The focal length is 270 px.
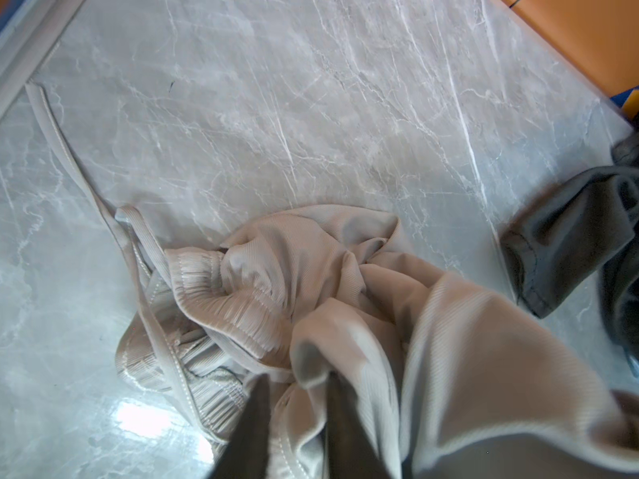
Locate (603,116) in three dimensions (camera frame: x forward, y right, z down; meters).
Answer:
(0.378, 0.370, -0.151)

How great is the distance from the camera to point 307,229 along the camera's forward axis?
0.663ft

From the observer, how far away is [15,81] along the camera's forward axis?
16.9 centimetres

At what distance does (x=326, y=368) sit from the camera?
4.33 inches

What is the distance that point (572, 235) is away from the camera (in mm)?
305

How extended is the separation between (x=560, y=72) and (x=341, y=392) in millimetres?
468

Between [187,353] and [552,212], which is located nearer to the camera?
[187,353]

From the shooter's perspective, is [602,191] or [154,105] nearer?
[154,105]

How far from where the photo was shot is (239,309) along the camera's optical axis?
154 millimetres

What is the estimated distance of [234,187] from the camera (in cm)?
21.3

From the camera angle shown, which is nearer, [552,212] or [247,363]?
[247,363]

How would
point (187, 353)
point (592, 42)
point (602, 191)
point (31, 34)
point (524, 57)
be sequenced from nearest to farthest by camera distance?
point (187, 353), point (31, 34), point (602, 191), point (524, 57), point (592, 42)

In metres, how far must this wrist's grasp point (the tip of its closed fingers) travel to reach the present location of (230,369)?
0.115

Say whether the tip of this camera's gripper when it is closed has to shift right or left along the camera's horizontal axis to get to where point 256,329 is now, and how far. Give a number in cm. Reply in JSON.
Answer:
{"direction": "left", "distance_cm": 3.0}

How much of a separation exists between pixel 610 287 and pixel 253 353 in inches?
17.03

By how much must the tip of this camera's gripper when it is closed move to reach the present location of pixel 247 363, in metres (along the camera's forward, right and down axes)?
(0.064, -0.036, 0.020)

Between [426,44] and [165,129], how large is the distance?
0.273 metres

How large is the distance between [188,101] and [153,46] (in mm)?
47

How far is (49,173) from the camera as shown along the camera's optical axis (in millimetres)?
171

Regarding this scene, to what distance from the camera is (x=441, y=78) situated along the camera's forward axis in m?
0.292

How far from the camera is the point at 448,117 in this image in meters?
0.292

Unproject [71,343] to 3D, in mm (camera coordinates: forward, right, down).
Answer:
(171, -169, 66)

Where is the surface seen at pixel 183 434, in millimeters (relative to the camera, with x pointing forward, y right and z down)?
(191, -100, 133)

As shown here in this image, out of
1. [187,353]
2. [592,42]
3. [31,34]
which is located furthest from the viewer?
[592,42]

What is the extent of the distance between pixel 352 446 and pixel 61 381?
0.696ft

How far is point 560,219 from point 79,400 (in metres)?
0.456

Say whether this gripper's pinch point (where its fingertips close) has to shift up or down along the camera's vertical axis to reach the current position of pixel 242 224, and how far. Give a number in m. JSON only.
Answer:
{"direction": "up", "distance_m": 0.061}
